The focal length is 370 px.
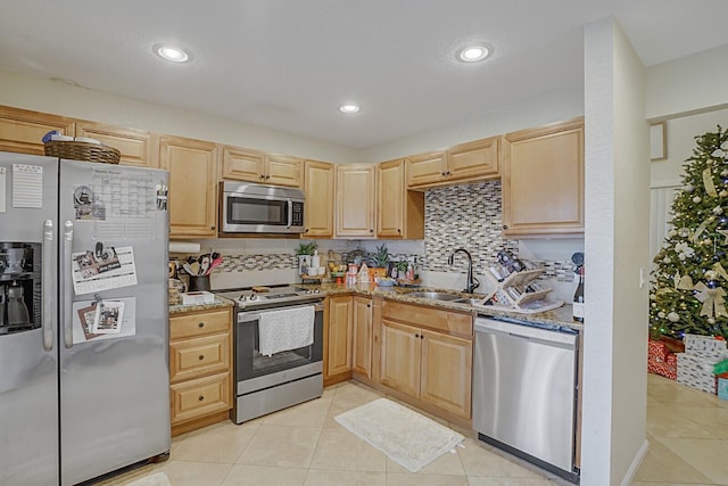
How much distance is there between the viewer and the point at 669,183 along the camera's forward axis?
13.2ft

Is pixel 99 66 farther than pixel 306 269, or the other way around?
pixel 306 269

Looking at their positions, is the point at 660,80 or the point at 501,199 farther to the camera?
the point at 501,199

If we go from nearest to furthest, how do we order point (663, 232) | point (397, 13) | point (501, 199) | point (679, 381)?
point (397, 13)
point (501, 199)
point (679, 381)
point (663, 232)

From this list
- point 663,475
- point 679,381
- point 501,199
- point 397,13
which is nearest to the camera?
point 397,13

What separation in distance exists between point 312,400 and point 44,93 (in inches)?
117

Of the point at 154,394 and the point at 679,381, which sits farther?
the point at 679,381

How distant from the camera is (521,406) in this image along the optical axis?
2.22 m

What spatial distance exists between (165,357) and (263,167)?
1.72 meters

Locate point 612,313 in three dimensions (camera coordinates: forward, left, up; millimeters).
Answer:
(1740, -1180, -335)

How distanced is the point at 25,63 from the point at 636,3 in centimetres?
339

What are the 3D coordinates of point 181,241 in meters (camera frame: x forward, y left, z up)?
(3.05, 1.52, 0.01)

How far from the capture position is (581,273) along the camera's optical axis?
2.21 metres

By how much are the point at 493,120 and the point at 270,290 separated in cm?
243

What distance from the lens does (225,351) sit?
2.64 metres

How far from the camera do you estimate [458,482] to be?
2051 millimetres

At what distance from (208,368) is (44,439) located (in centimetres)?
90

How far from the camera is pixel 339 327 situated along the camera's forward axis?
3.32 metres

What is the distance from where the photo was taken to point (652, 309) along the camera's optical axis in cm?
376

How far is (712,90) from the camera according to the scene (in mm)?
1969

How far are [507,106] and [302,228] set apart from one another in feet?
6.71

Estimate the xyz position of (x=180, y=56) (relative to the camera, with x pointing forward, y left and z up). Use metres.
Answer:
(2.19, 1.10, 1.11)

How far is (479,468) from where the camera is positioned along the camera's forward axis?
7.14 ft
